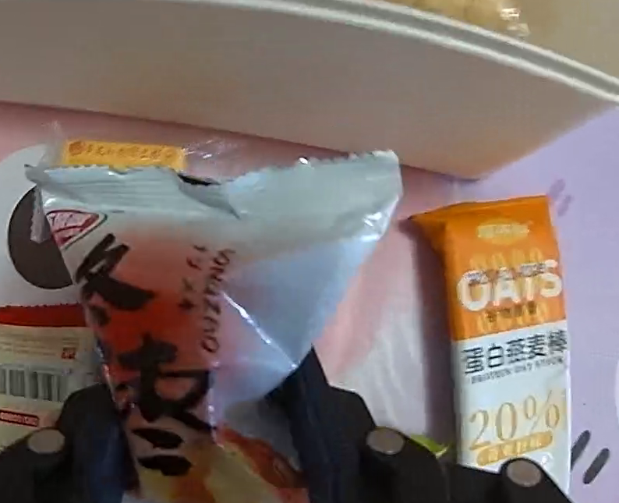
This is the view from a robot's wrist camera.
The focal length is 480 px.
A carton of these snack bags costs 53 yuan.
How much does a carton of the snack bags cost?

53 yuan

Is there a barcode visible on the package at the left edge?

Yes, a barcode is visible on that package.

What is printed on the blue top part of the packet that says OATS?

The top part of that packet is orange, not blue, and it has the word OATS on it.

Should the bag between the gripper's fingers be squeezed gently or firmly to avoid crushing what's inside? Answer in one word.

Gently

The surface at column 71, row 383: more than 3.8 inches from the lens or not? (Y/N)

Y

